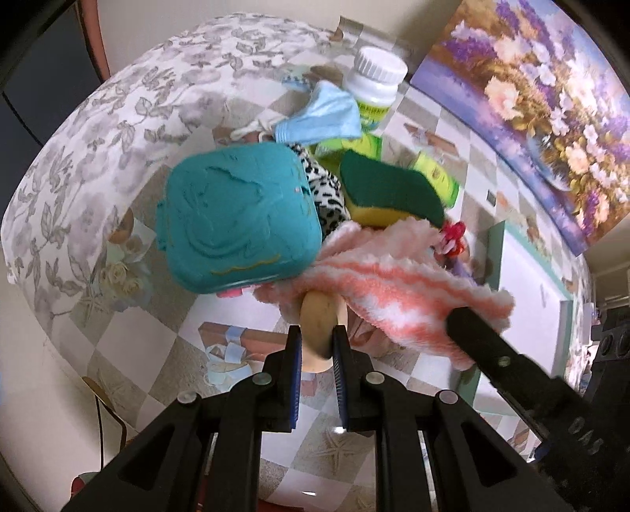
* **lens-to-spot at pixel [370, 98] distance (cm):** 18.8
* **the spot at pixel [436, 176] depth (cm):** 23.0
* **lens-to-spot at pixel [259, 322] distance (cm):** 18.7
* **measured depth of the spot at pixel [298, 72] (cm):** 26.3
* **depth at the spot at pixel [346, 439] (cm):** 17.7
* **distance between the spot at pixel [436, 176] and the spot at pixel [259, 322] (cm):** 23.6
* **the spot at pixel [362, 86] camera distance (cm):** 17.8
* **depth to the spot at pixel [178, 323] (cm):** 17.3
